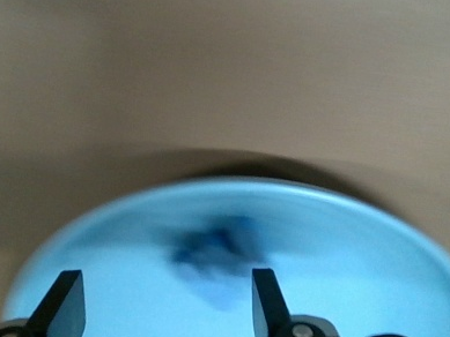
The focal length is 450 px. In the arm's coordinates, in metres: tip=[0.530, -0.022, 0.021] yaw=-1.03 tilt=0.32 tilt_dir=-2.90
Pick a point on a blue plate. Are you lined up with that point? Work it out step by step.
Blue plate: pixel (380, 284)
Where the gripper would land: (174, 254)
Error right in the picture ≈ 0.082 m
Error up in the picture ≈ -0.009 m
Picture right, in the arm's axes = (cos(yaw), sin(yaw)) = (cos(-1.03), sin(-1.03)) = (0.515, -0.857)
Picture up, in the arm's axes = (-sin(yaw), cos(yaw)) = (0.857, 0.515)
Move = error right × picture right + error up × picture up = 0.082 × (0.515, -0.857) + (-0.009) × (0.857, 0.515) = (0.035, -0.075) m
Goal = tip + move = (0.530, -0.022) + (0.035, -0.075) = (0.565, -0.097) m
Distance to move = √(0.035² + (-0.075)²) = 0.083 m
Lined up (within 0.02 m)? 0.083 ≥ 0.02, so no
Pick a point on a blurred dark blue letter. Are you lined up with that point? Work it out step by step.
Blurred dark blue letter: pixel (212, 249)
Where the gripper would land: (174, 254)
Error right in the picture ≈ 0.015 m
Error up in the picture ≈ 0.004 m
Picture right, in the arm's axes = (cos(yaw), sin(yaw)) = (cos(-1.03), sin(-1.03)) = (0.515, -0.857)
Picture up, in the arm's axes = (-sin(yaw), cos(yaw)) = (0.857, 0.515)
Move = error right × picture right + error up × picture up = 0.015 × (0.515, -0.857) + 0.004 × (0.857, 0.515) = (0.011, -0.011) m
Goal = tip + move = (0.530, -0.022) + (0.011, -0.011) = (0.541, -0.033) m
Distance to move = √(0.011² + (-0.011)²) = 0.016 m
Lined up (within 0.02 m)? 0.016 < 0.02, so yes
